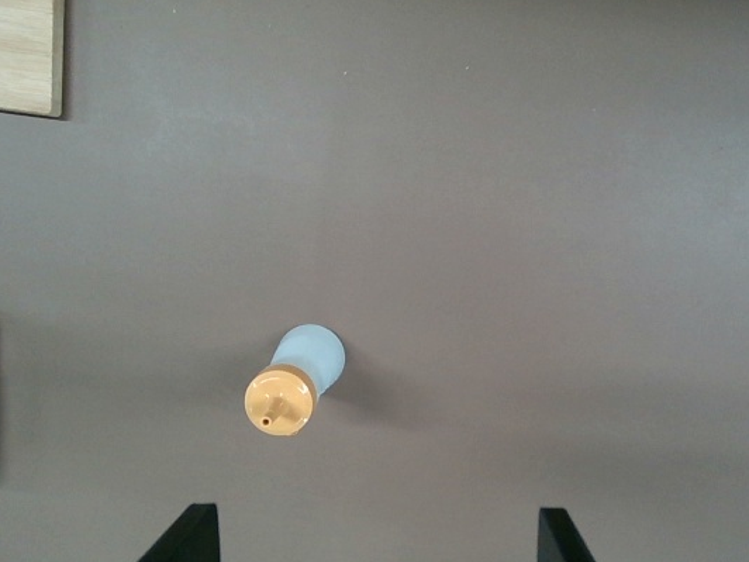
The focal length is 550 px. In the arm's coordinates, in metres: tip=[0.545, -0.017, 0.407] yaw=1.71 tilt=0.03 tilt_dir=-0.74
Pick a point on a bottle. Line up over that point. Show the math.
Bottle: at (296, 383)
Spot straight below the gripper: (414, 324)
Offset right in the picture ~ -0.088 m
Offset up in the picture ~ -0.022 m
Picture right, in the arm's axes = (cos(yaw), sin(yaw)) = (cos(1.71), sin(1.71)) = (-0.139, 0.990)
Picture up, in the arm's axes = (-sin(yaw), cos(yaw)) = (-0.990, -0.139)
Move = offset right * picture right + offset up * picture up = -0.088 * (-0.139, 0.990) + (-0.022) * (-0.990, -0.139) = (0.034, -0.084) m
Goal = tip + move = (0.545, -0.017) + (0.034, -0.084) = (0.579, -0.101) m
Length of the move = sqrt(0.034**2 + (-0.084)**2) = 0.091 m
Lined up before the move (within 0.02 m)? 0.091 >= 0.02, so no
